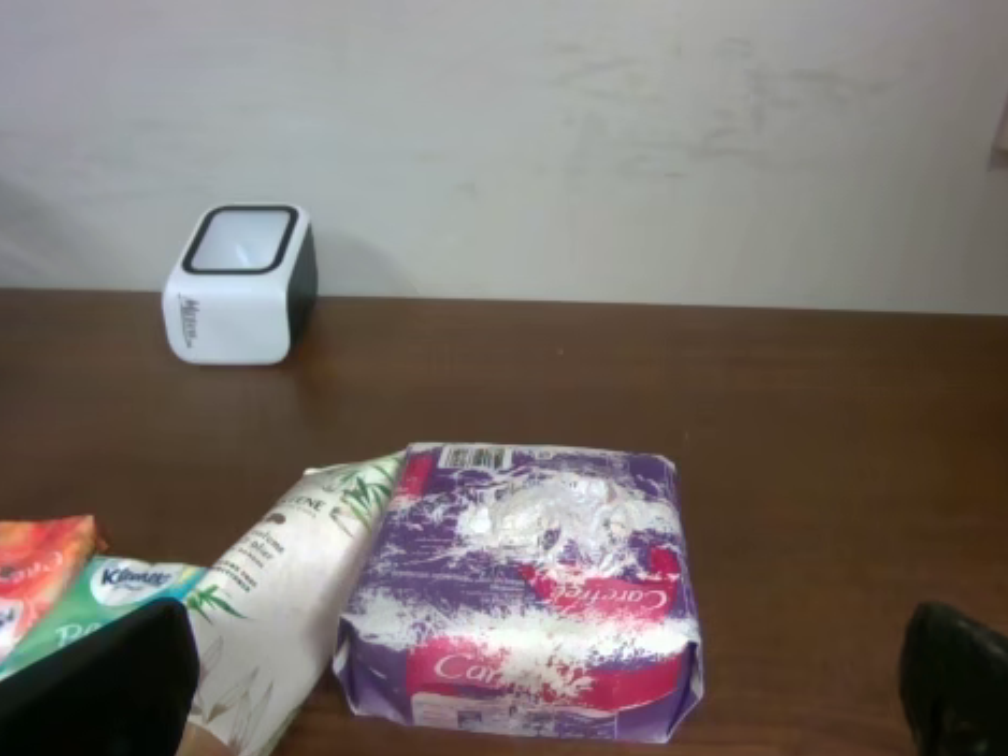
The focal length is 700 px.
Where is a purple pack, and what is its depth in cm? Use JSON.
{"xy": [516, 626], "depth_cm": 24.1}
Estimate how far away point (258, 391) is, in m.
0.488
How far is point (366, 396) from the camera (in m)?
0.487
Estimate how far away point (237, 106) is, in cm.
56.2
